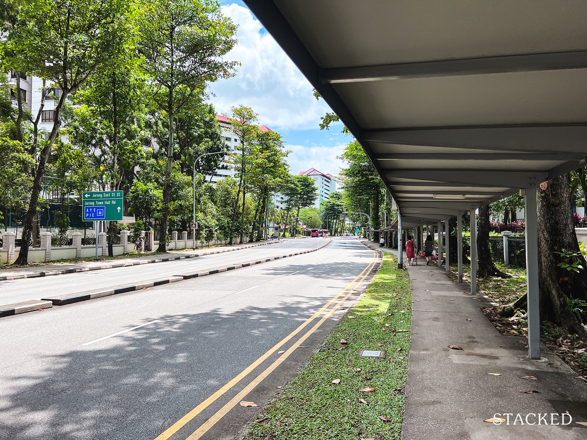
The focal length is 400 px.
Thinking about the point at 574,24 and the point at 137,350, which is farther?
the point at 137,350

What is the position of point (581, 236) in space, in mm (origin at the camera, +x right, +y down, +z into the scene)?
(12006, 678, 16703)

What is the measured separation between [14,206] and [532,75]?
1433 inches

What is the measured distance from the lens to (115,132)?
26.9 meters

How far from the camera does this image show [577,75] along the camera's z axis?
3.10 m

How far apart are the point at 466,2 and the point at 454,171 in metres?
4.20

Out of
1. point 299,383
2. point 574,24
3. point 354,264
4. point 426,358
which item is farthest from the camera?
point 354,264

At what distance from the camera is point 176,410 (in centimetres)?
402

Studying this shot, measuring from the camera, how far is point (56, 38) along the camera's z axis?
1897 centimetres

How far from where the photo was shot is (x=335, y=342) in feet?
20.9

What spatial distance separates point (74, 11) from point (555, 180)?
71.2 ft

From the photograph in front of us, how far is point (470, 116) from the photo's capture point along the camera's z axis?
168 inches

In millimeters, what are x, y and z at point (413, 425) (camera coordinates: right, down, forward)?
(1063, 1818, 3553)

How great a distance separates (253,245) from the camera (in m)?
50.4

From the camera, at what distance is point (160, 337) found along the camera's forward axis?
22.2 feet

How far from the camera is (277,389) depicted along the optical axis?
4559 mm

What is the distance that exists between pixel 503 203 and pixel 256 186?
35.1 m

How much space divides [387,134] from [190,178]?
36.1 metres

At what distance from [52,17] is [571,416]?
23788 millimetres

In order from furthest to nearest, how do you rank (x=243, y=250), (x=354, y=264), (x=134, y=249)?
(x=243, y=250) → (x=134, y=249) → (x=354, y=264)

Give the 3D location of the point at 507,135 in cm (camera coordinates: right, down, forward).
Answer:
(235, -93, 441)

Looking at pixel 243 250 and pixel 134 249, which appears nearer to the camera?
pixel 134 249

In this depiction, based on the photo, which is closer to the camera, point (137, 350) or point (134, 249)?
point (137, 350)
